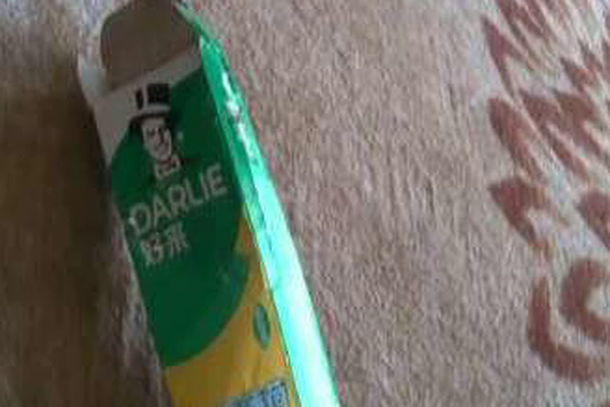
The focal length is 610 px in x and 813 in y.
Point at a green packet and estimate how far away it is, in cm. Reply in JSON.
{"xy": [233, 324], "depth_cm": 20.7}
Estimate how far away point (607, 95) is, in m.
0.508
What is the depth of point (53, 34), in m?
0.258
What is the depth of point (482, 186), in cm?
36.7
